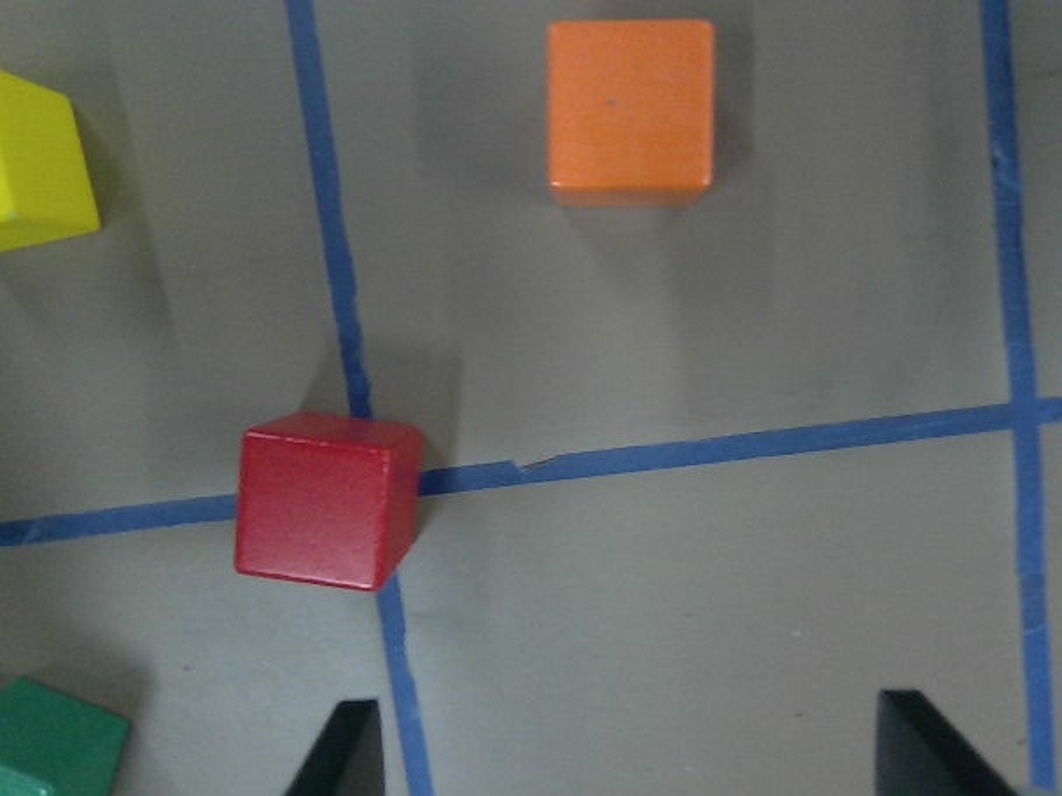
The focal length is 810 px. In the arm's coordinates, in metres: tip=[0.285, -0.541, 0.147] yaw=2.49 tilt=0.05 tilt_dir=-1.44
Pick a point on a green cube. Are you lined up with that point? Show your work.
Green cube: at (60, 742)
Spot straight below the gripper: (611, 541)
Offset right in the image ≈ -0.207 m
Offset up in the image ≈ -0.068 m
Image right, in the arm's axes = (cos(yaw), sin(yaw)) = (cos(2.49), sin(2.49)) = (-0.795, 0.606)
Image up, in the arm's axes = (-sin(yaw), cos(yaw)) = (-0.606, -0.795)
Move = offset right × image right + offset up × image up = -0.207 × (-0.795, 0.606) + (-0.068) × (-0.606, -0.795) = (0.206, -0.071) m
Goal = tip + move = (0.285, -0.541) + (0.206, -0.071) = (0.491, -0.612) m
Distance to move = √(0.206² + (-0.071)²) = 0.218 m
Lined up (within 0.02 m)? 0.218 ≥ 0.02, so no
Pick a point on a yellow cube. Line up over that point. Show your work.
Yellow cube: at (48, 205)
Spot straight below the gripper: (611, 541)
Offset right in the image ≈ -0.184 m
Offset up in the image ≈ 0.125 m
Image right, in the arm's axes = (cos(yaw), sin(yaw)) = (cos(2.49), sin(2.49)) = (-0.795, 0.606)
Image up, in the arm's axes = (-sin(yaw), cos(yaw)) = (-0.606, -0.795)
Move = offset right × image right + offset up × image up = -0.184 × (-0.795, 0.606) + 0.125 × (-0.606, -0.795) = (0.071, -0.211) m
Goal = tip + move = (0.285, -0.541) + (0.071, -0.211) = (0.356, -0.752) m
Distance to move = √(0.071² + (-0.211)²) = 0.223 m
Already lined up (within 0.02 m)? 0.223 ≥ 0.02, so no
